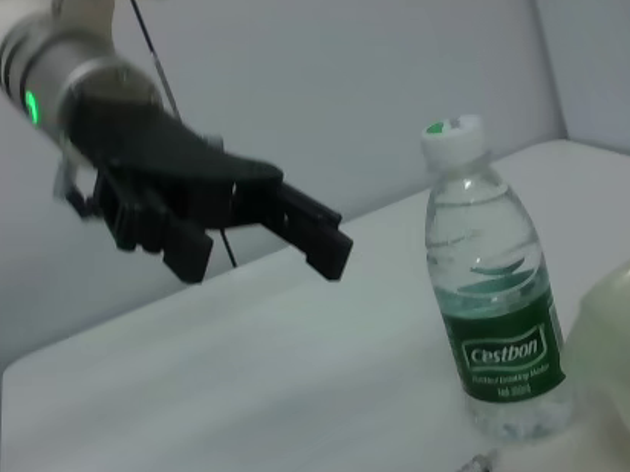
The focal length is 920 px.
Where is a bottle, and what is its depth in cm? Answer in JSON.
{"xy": [488, 275], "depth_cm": 46.7}
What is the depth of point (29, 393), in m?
0.78
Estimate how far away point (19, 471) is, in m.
0.66
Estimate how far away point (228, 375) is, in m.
0.69
